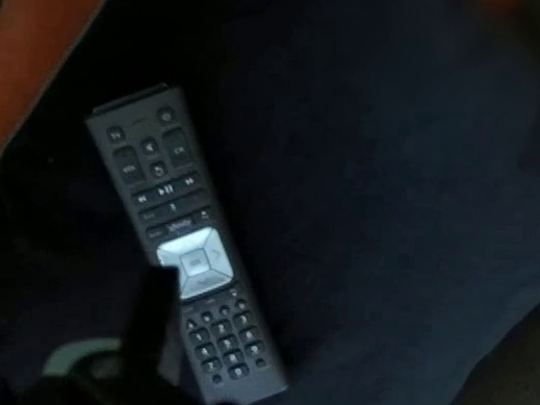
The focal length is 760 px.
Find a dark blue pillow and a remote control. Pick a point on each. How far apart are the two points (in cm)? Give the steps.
Dark blue pillow: at (423, 186), depth ≈ 44.3 cm
Remote control: at (142, 129), depth ≈ 37.8 cm
Offset in the image plane ≈ 15.8 cm
Depth offset = 44.3 − 37.8 = 6.5 cm
Total distance = √(offset in the image plane² + depth offset²) = √(15.8² + 6.5²) = 17.1 cm
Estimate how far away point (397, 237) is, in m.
0.45
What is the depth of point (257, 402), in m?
0.47
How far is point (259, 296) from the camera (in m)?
0.43
